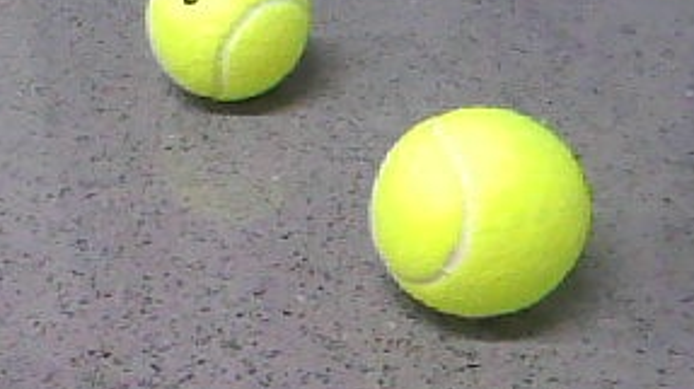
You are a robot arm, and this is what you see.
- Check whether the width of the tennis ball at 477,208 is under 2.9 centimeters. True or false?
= False
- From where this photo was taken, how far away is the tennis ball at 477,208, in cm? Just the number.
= 35.0
